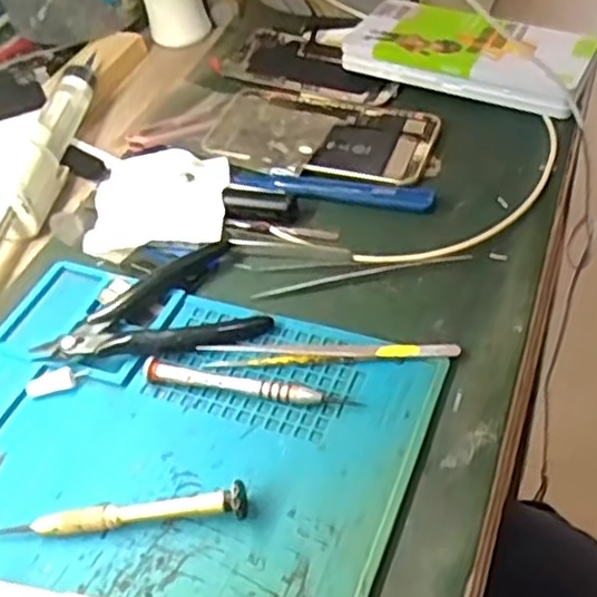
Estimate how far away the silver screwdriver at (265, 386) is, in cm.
39.0
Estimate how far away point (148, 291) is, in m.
0.42
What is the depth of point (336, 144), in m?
0.53
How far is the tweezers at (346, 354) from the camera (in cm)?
40.4
